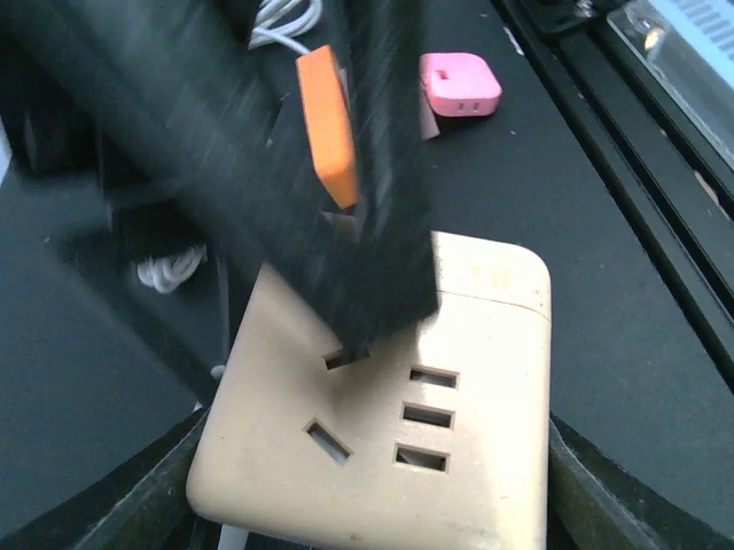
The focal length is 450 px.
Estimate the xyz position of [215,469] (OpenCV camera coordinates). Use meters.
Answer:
(-0.025, 0.031, 0.073)

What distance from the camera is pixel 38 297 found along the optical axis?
0.49 metres

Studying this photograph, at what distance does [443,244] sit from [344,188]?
246mm

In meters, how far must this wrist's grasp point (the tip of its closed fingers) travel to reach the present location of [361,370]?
0.02

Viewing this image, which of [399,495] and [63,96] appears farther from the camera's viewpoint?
[63,96]

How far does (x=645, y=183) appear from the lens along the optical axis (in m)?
0.29

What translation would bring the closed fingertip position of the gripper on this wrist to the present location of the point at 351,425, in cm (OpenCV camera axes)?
(-0.4, -0.8, -1.9)

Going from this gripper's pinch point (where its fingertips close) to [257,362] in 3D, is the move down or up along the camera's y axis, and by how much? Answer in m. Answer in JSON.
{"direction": "up", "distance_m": 0.018}

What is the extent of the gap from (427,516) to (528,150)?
1.036ft

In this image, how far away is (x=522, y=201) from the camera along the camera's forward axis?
316 millimetres

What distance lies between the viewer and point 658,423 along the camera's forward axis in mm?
225

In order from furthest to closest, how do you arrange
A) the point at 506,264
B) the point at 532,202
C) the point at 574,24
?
the point at 574,24 > the point at 532,202 > the point at 506,264

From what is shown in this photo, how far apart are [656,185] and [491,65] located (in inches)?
7.19

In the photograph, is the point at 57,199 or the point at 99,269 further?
the point at 57,199

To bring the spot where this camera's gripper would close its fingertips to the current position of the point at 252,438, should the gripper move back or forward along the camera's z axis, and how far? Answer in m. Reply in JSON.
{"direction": "back", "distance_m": 0.020}

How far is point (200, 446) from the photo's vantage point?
0.08 m

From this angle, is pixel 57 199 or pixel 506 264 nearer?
pixel 506 264

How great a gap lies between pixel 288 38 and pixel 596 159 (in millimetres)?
391

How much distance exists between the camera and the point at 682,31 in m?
0.33

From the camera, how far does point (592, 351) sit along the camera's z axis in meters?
0.25

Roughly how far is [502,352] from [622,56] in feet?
1.18

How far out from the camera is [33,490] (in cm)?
35.6

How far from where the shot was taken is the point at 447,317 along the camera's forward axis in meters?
0.09

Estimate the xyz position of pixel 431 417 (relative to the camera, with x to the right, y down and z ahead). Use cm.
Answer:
(1.1, 2.5, 8.0)

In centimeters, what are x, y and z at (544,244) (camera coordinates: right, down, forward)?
(11.5, -2.2, 29.4)

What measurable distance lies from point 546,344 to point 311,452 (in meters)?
0.05

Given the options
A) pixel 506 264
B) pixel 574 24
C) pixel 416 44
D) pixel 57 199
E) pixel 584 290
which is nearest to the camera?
pixel 416 44
